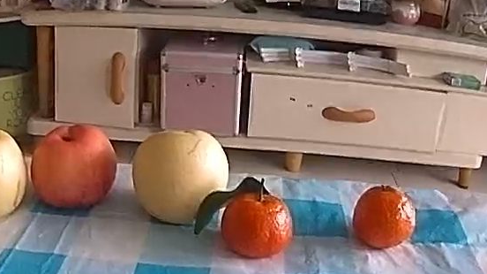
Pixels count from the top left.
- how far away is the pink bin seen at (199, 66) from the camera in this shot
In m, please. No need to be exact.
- Around 1.39 meters
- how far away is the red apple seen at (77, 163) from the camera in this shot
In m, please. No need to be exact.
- Around 0.44 meters
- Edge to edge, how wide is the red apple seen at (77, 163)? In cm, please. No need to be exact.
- Around 7 centimeters
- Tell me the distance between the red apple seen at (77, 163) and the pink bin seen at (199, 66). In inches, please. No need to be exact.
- Around 39 inches
